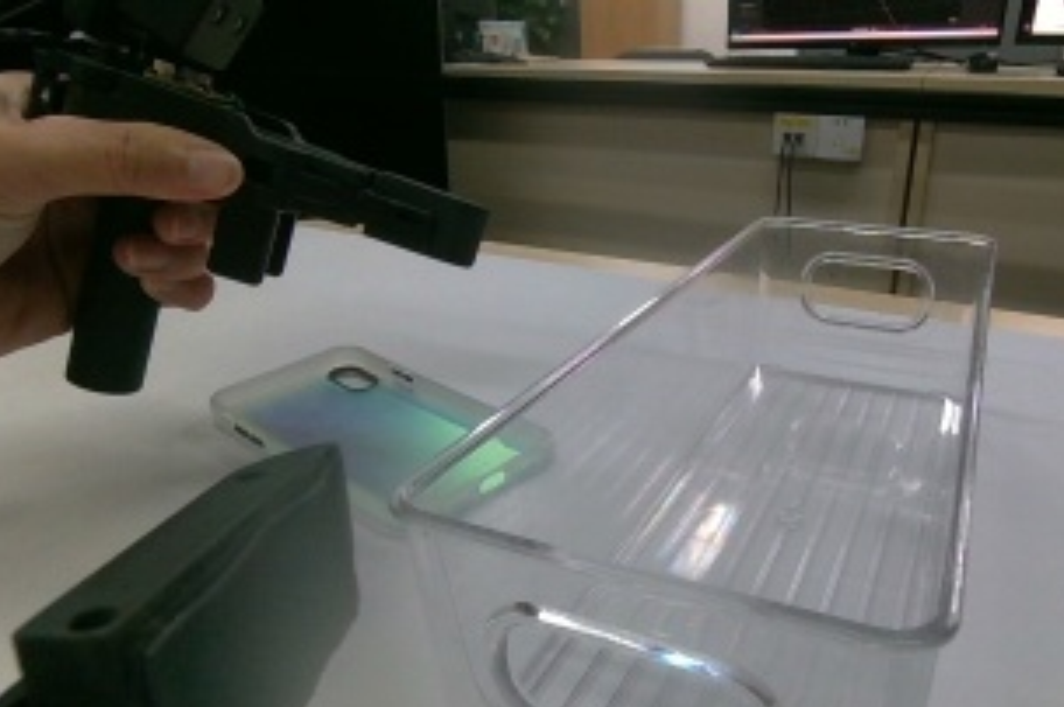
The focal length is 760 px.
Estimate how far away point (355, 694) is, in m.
0.19
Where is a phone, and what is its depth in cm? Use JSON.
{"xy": [344, 397], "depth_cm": 34.5}
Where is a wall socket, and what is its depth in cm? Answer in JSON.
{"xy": [824, 134], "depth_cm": 142.3}
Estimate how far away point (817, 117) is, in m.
1.41
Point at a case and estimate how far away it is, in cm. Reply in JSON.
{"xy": [694, 600], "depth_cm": 11.7}
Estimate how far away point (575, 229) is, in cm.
171.6
